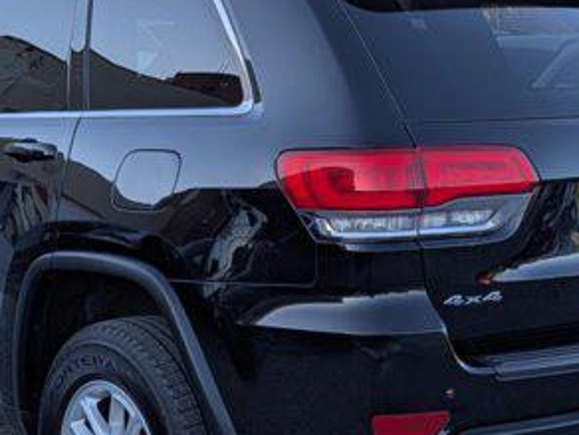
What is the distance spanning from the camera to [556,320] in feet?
10.3

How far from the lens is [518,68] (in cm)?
327

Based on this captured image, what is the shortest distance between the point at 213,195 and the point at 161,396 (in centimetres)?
53

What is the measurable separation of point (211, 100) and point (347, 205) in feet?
1.86

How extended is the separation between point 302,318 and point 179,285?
0.39 meters

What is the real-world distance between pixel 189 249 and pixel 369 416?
0.62 metres

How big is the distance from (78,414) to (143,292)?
0.43 meters

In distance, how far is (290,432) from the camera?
9.78ft

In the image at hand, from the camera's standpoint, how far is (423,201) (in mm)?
2895

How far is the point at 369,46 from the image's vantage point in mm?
3080

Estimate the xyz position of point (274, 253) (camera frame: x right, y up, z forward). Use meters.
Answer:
(-0.03, -0.08, 2.96)

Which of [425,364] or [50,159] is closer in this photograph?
[425,364]

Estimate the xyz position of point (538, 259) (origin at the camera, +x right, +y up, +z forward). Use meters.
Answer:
(0.60, -0.10, 3.07)

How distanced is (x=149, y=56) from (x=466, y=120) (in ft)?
3.14

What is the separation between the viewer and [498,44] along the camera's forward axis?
131 inches

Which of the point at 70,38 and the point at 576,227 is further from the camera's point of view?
the point at 70,38

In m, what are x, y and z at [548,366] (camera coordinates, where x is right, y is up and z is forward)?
(0.62, -0.36, 3.07)

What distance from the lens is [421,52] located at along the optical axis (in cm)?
315

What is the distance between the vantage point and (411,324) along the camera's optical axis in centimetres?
287

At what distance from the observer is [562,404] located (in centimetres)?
310
